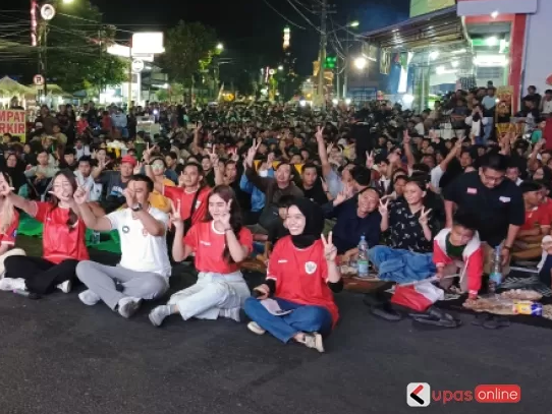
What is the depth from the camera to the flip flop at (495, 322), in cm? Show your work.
Edge pixels: (482, 322), (509, 322)
Physical size parallel to the image plane ~ 23.3 cm
Size in the image = 509 - 482 = 27 px
Focal length ~ 660 px
Distance = focal length * physical size / size in the image = 660 * 23.3 / 27 = 569.6 cm
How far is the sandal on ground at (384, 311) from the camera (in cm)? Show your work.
Edge pixels: (370, 306), (402, 318)
Physical size parallel to the image plane ~ 31.4 cm
Size in the image = sqrt((402 - 370)**2 + (318 - 306)**2) = 34 px
Distance = focal length * physical size / size in the image = 660 * 31.4 / 34 = 609.5 cm
